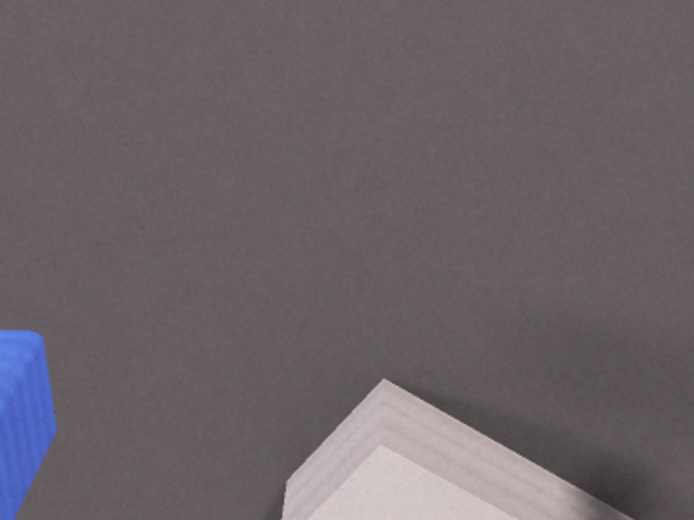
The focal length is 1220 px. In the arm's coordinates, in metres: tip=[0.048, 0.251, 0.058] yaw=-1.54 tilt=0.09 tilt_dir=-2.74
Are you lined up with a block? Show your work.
Block: at (450, 512)
Where the gripper would land: (452, 225)
Gap right in the image ≈ 0.000 m
Gap up in the image ≈ -0.040 m
Image right, in the arm's axes = (cos(yaw), sin(yaw)) = (cos(-1.54), sin(-1.54)) = (0.031, -1.000)
Image up, in the arm's axes = (-sin(yaw), cos(yaw)) = (1.000, 0.031)
Move = gap right × image right + gap up × image up = 0.000 × (0.031, -1.000) + (-0.040) × (1.000, 0.031) = (-0.040, -0.001) m
Goal = tip + move = (0.048, 0.251) + (-0.040, -0.001) = (0.008, 0.250) m
Length of the move = √((-0.040)² + (-0.001)²) = 0.040 m
Lined up (within 0.02 m)? 0.040 ≥ 0.02, so no
